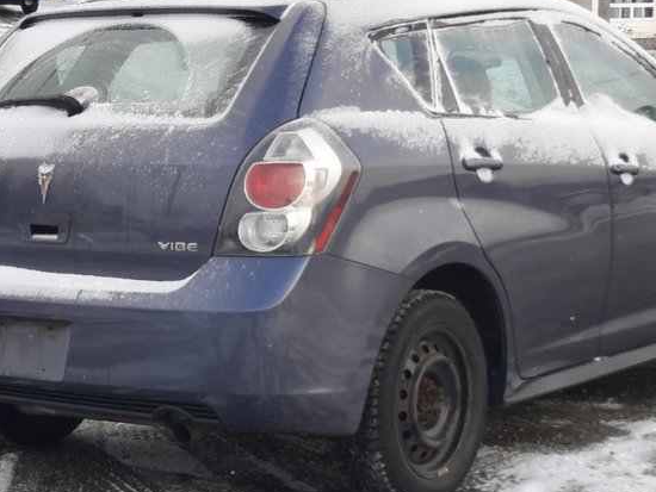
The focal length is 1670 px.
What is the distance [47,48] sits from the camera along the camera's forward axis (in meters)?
5.54

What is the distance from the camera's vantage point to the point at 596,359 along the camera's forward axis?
19.7 feet

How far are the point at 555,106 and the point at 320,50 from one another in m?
1.18

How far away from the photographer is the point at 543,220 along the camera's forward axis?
18.3 feet

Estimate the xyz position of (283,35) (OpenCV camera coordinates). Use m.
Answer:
(-0.13, -0.64, 5.04)

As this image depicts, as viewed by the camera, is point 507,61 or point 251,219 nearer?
point 251,219

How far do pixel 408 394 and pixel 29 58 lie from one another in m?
1.71

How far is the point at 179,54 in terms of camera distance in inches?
204

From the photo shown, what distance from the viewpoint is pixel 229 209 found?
4.74 m

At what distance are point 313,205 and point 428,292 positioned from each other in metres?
0.56

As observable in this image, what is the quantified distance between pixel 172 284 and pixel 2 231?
0.64m

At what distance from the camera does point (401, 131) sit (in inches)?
200

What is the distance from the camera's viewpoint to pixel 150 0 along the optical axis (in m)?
5.54

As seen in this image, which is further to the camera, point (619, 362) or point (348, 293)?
point (619, 362)

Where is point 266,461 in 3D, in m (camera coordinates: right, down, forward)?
(-0.21, 0.74, 5.72)

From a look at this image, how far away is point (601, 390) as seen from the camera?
695cm

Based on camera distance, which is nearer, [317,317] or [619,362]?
[317,317]

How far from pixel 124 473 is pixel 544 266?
5.12 ft

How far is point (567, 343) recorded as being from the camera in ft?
19.0

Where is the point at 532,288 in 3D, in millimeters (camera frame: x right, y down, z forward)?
(678, 142, 5547)

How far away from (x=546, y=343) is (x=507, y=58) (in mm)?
993
